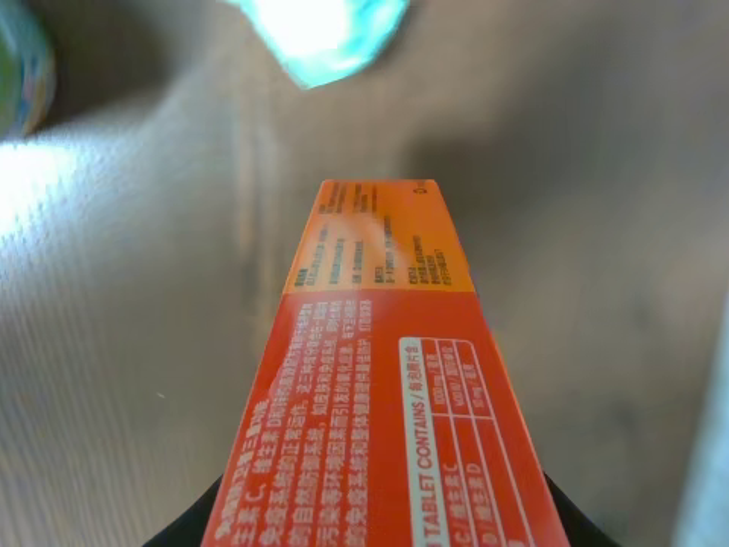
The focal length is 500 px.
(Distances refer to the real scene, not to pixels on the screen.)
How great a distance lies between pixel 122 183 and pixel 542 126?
225mm

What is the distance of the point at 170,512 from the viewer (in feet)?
0.998

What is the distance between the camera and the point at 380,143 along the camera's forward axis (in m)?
0.260

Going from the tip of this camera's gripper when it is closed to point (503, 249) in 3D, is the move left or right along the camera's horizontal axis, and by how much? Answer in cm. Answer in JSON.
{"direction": "right", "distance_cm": 8.2}

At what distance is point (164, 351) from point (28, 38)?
153 millimetres

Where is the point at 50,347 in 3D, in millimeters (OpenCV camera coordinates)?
(-156, 37, 251)

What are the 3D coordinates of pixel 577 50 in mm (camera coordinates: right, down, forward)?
(120, -125, 271)

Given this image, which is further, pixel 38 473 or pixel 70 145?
pixel 38 473

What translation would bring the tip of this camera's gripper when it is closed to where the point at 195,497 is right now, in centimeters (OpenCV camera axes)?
(-10.7, 10.3, 21.0)

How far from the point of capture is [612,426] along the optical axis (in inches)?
15.26

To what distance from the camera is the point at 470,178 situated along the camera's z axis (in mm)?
280

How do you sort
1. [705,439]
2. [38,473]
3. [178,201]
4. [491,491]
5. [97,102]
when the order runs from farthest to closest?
[705,439]
[38,473]
[178,201]
[97,102]
[491,491]

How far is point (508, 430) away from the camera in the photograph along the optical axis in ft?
0.225

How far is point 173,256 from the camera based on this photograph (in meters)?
0.252

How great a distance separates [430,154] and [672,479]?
0.392 metres

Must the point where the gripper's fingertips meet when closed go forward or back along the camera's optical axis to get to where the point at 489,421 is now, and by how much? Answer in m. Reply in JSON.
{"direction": "back", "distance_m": 0.025}

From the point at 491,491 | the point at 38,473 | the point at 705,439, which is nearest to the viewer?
the point at 491,491

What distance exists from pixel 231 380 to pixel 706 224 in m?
0.341

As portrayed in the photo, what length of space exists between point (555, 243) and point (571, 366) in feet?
0.332

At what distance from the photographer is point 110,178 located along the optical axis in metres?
0.232

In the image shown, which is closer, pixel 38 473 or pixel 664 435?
pixel 38 473

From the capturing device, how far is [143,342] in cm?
26.3

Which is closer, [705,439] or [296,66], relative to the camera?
[296,66]

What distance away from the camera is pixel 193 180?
0.242 meters

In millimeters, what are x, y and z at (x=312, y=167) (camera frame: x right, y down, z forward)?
(-27, -54, 255)

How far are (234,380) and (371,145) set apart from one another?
152 mm

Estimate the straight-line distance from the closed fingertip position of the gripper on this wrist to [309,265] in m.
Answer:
0.043
